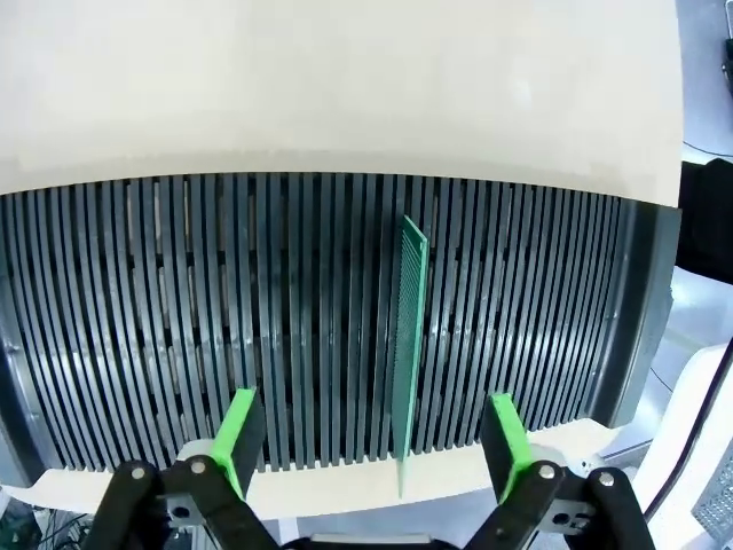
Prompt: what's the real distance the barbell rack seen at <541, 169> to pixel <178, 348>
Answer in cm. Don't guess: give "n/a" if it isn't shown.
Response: n/a

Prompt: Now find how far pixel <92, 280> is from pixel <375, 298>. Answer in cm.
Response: 15.5

